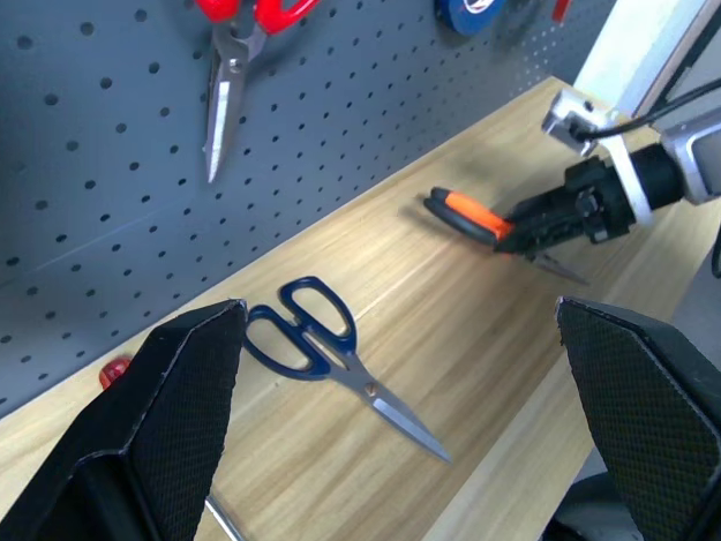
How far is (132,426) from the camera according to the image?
60 millimetres

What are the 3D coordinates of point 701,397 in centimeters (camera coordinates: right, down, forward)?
(4.8, 1.8, 6.2)

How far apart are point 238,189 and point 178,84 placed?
0.094 metres

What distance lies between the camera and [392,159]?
45.4cm

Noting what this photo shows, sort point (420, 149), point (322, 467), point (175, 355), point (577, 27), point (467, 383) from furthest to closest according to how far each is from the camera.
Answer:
1. point (577, 27)
2. point (420, 149)
3. point (467, 383)
4. point (322, 467)
5. point (175, 355)

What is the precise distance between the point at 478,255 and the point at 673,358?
35.2cm

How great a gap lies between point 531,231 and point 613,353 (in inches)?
11.76

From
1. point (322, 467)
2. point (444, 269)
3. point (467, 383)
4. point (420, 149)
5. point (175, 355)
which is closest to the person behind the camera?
point (175, 355)

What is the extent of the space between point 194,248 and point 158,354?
0.271 m

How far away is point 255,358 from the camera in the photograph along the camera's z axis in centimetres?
33.0

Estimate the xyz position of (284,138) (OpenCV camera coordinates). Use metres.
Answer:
(-0.055, -0.094, 0.325)

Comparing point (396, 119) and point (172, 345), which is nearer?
point (172, 345)

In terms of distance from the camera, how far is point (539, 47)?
54.7 cm

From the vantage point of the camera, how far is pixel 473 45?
430 mm

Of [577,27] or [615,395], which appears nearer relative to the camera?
[615,395]

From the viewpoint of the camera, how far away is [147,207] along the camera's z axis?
0.275 meters

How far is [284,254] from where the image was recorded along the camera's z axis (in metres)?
0.394

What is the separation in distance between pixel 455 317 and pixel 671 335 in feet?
0.979

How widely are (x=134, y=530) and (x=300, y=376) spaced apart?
26.5 cm

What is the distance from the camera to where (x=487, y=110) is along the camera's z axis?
0.550 metres

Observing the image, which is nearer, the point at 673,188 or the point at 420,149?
the point at 673,188

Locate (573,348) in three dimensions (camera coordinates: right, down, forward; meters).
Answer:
(0.046, 0.017, 0.097)

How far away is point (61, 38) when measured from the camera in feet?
0.618
